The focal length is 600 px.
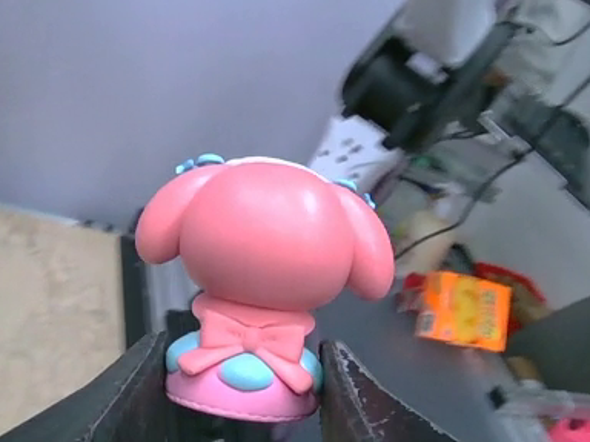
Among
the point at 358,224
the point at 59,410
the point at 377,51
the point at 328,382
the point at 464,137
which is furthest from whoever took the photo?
the point at 464,137

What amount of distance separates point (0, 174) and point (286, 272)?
732mm

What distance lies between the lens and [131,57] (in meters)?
0.71

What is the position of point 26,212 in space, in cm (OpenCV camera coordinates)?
(-34.0, -1.1, 74.7)

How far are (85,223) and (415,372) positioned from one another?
0.50 metres

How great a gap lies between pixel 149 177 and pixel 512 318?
174.1cm

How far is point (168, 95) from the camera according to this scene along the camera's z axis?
29.61 inches

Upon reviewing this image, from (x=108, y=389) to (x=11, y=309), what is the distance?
0.58m

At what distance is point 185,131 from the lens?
0.79 metres

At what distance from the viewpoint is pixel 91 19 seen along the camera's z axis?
2.202 feet

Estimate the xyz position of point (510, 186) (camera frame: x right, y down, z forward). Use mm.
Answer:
(978, -155, 2752)

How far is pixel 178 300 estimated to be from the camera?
0.75m

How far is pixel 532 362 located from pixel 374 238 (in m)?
1.57

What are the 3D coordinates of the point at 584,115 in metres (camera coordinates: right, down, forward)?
(1.227, -0.444, 2.584)

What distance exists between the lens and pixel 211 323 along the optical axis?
13.1 centimetres

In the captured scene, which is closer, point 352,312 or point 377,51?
point 377,51

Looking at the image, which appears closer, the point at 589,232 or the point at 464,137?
the point at 464,137

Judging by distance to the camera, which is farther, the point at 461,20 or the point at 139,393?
the point at 461,20

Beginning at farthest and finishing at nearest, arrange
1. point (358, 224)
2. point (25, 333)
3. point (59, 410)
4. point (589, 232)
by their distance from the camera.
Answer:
point (589, 232), point (25, 333), point (358, 224), point (59, 410)

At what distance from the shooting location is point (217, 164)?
136 mm

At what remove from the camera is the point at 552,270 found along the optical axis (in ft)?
8.28

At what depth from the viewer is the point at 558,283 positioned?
2489mm

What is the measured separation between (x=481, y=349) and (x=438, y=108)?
0.56 metres
